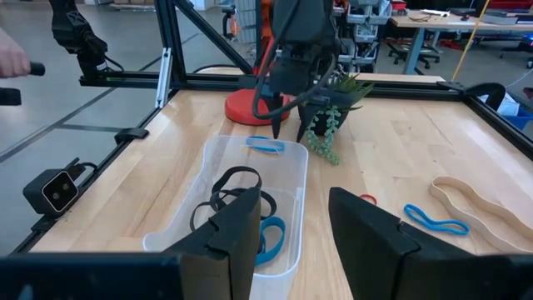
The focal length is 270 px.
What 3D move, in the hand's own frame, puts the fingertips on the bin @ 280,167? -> 0.010 metres right, 0.124 metres down, 0.314 metres forward.
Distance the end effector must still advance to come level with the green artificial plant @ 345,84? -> 0.389 metres forward.
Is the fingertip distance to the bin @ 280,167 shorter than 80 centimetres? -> yes
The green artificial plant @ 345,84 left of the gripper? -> no
